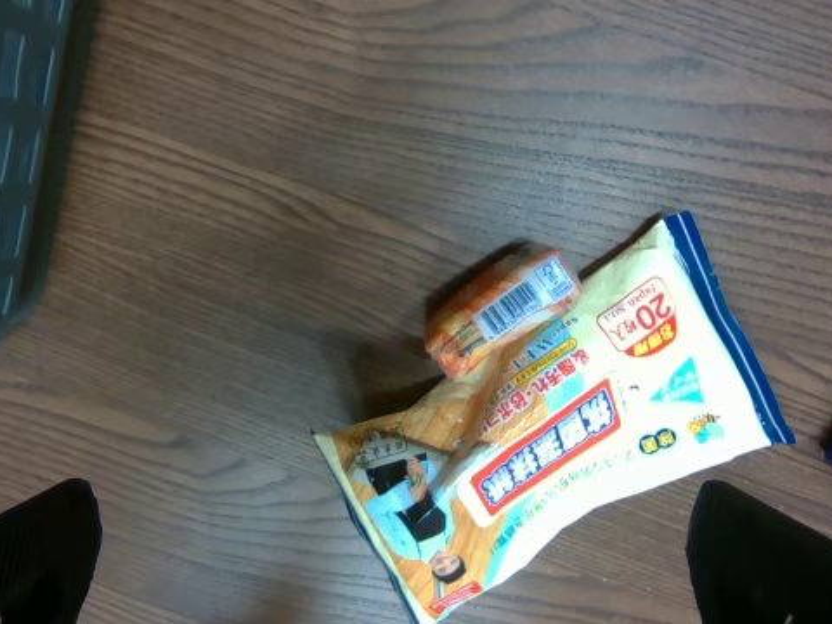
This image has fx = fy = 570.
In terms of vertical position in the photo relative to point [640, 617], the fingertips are further up.
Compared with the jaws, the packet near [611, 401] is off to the right.
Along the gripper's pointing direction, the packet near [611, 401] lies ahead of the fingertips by 16.4 cm.
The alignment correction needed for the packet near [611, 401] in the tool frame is 11.4 cm to the right and 9.2 cm down.
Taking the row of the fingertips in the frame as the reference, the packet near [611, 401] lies above it.
